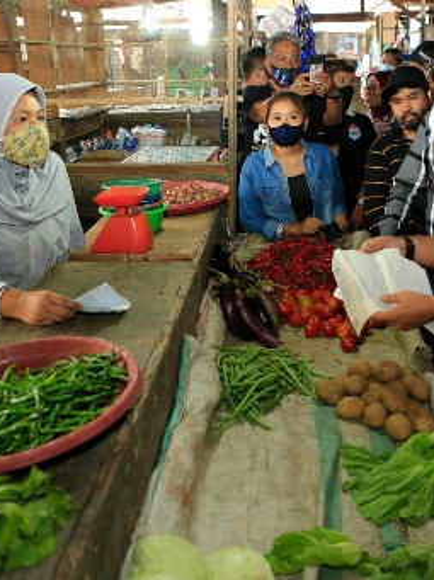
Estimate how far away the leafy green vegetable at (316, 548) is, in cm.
186.2
